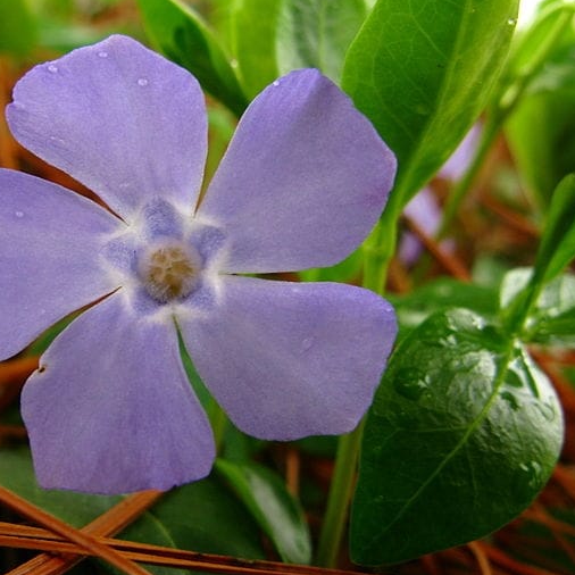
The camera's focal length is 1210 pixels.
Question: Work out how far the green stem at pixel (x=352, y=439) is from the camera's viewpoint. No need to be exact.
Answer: 9 centimeters

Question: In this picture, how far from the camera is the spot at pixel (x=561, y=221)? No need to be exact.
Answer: 8 centimeters

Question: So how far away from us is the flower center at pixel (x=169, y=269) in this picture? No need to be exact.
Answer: 8 centimeters

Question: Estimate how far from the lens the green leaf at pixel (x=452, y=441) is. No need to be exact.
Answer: 8 centimeters

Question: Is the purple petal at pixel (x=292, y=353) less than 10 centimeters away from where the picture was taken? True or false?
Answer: true

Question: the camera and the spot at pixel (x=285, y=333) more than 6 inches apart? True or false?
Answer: false

